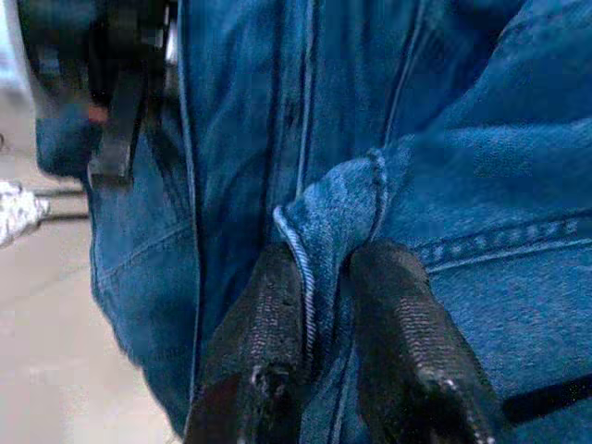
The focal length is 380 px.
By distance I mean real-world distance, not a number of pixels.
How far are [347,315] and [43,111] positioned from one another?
0.12m

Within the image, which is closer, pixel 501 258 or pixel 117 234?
pixel 501 258

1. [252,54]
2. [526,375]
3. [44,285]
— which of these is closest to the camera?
[526,375]

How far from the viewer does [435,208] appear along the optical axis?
0.335ft

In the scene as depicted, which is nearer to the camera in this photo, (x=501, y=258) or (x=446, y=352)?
(x=446, y=352)

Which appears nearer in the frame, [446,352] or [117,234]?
[446,352]

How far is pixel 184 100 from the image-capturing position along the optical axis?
0.13 meters

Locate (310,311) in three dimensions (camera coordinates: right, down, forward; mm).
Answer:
(3, 20, 81)

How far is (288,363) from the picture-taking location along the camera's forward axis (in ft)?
0.19

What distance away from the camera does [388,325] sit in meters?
0.07

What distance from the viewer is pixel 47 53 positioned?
109 millimetres

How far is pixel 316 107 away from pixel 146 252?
0.17m

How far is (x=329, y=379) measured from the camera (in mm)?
95

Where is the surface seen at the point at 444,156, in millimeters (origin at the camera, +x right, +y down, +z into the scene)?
(40, -17, 100)

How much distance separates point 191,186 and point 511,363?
4.97 inches

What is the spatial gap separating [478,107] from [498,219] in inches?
1.48

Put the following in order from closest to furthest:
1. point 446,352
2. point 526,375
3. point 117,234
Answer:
point 446,352
point 526,375
point 117,234

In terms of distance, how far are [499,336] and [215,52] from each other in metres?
0.12

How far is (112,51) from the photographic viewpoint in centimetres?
11.9

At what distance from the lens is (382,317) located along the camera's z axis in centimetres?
6.7

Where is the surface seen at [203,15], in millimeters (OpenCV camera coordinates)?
(-30, -66, 118)

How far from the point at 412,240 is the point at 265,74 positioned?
0.251 feet

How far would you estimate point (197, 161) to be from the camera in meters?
0.15
